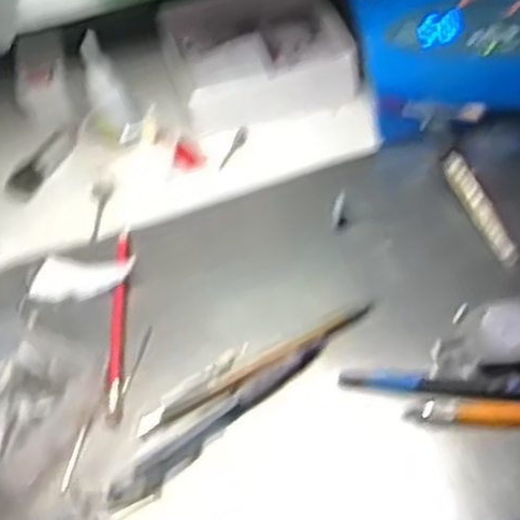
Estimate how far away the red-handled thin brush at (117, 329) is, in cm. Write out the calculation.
Edges: (122, 232), (113, 423)
Actual size parallel to the image plane: about 11.5 cm
Size in the image = sqrt((122 - 113)^2 + (423 - 232)^2) = 191 px
Focal length: about 840 px
Distance = focal length * actual size / size in the image = 840 * 11.5 / 191 = 50.6 cm
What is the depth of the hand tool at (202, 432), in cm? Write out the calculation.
Edges: (115, 510), (322, 338)
Actual size parallel to the image plane: about 14.3 cm
Size in the image = sqrt((322 - 115)^2 + (510 - 338)^2) = 269 px
Distance = focal length * actual size / size in the image = 840 * 14.3 / 269 = 44.7 cm
